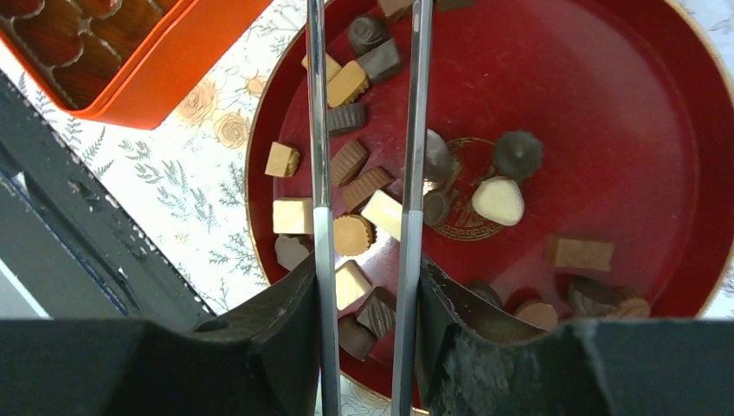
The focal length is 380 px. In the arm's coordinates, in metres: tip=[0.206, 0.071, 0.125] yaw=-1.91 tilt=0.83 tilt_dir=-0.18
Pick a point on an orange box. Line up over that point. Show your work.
Orange box: at (202, 25)
Spot straight below the gripper: (396, 231)
Error right in the picture ≈ -0.124 m
Error up in the picture ≈ 0.135 m
Picture right, in the arm's axes = (cos(yaw), sin(yaw)) = (cos(-1.91), sin(-1.91)) = (-0.333, -0.943)
Picture up, in the arm's axes = (-sin(yaw), cos(yaw)) = (0.943, -0.333)
Move = error right × picture right + error up × picture up = -0.124 × (-0.333, -0.943) + 0.135 × (0.943, -0.333) = (0.169, 0.072) m
Target = tip + move = (0.206, 0.071) + (0.169, 0.072) = (0.375, 0.143) m
Length of the move = √(0.169² + 0.072²) = 0.184 m
Lined up before the move (within 0.02 m)? 0.184 ≥ 0.02, so no
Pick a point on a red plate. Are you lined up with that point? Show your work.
Red plate: at (564, 69)
Spot straight below the gripper: (396, 231)
Error right in the picture ≈ 0.108 m
Error up in the picture ≈ 0.105 m
Picture right, in the arm's axes = (cos(yaw), sin(yaw)) = (cos(-1.91), sin(-1.91)) = (-0.333, -0.943)
Picture up, in the arm's axes = (-sin(yaw), cos(yaw)) = (0.943, -0.333)
Move = error right × picture right + error up × picture up = 0.108 × (-0.333, -0.943) + 0.105 × (0.943, -0.333) = (0.063, -0.137) m
Target = tip + move = (0.206, 0.071) + (0.063, -0.137) = (0.269, -0.066) m
Length of the move = √(0.063² + (-0.137)²) = 0.151 m
Lined up (within 0.02 m)? 0.151 ≥ 0.02, so no
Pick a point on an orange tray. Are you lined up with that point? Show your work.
Orange tray: at (113, 55)
Spot straight below the gripper: (396, 231)
Error right in the picture ≈ -0.200 m
Error up in the picture ≈ 0.125 m
Picture right, in the arm's axes = (cos(yaw), sin(yaw)) = (cos(-1.91), sin(-1.91)) = (-0.333, -0.943)
Picture up, in the arm's axes = (-sin(yaw), cos(yaw)) = (0.943, -0.333)
Move = error right × picture right + error up × picture up = -0.200 × (-0.333, -0.943) + 0.125 × (0.943, -0.333) = (0.184, 0.147) m
Target = tip + move = (0.206, 0.071) + (0.184, 0.147) = (0.390, 0.218) m
Length of the move = √(0.184² + 0.147²) = 0.236 m
Lined up (within 0.02 m)? 0.236 ≥ 0.02, so no
